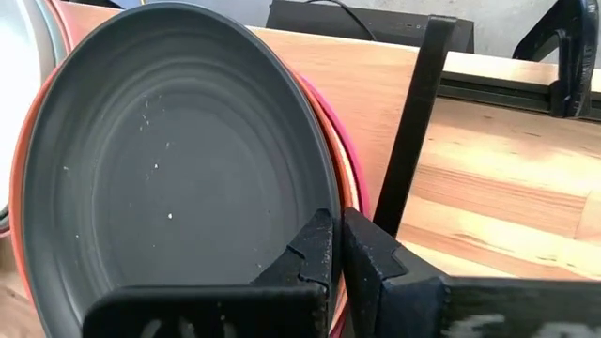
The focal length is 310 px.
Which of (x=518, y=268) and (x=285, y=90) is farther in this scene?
(x=518, y=268)

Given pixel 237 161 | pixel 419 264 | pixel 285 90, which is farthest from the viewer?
pixel 237 161

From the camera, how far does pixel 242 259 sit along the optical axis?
14.8 cm

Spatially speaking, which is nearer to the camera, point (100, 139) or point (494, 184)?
point (100, 139)

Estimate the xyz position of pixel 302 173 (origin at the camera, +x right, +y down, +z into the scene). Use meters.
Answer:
(-0.002, 0.002, 0.128)

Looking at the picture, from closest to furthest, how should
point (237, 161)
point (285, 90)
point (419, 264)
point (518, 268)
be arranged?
1. point (419, 264)
2. point (285, 90)
3. point (237, 161)
4. point (518, 268)

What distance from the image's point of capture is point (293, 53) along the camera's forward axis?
0.587ft

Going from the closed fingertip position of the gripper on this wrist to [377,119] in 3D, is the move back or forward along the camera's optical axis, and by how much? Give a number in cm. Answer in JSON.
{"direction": "forward", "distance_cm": 5.0}

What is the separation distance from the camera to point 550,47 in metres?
0.26

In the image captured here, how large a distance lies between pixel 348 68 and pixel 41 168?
18.1 cm

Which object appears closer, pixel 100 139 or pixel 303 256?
pixel 303 256

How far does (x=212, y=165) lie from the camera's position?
153mm

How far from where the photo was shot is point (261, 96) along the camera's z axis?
13.4 centimetres

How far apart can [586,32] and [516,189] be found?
12.6 centimetres

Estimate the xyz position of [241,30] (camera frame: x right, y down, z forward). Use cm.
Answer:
(-2.6, -5.5, 12.1)

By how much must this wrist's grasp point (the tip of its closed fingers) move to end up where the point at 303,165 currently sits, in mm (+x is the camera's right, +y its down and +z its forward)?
(-12, -20, 17)

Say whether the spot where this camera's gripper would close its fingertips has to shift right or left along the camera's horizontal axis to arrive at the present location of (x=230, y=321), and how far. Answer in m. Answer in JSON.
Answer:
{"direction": "left", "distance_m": 0.020}

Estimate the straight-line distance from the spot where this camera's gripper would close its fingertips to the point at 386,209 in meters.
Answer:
0.03

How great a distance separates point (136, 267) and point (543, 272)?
0.31 meters

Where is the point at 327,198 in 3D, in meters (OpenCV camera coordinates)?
(0.008, 0.011, 0.115)

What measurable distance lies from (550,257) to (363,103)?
0.23m

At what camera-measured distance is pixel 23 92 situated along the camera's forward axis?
0.653 ft

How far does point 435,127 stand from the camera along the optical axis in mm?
286

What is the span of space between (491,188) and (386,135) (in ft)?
0.57

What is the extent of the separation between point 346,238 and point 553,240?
0.26 metres

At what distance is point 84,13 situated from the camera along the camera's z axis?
0.645 ft

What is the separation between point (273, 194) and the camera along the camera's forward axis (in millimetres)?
140
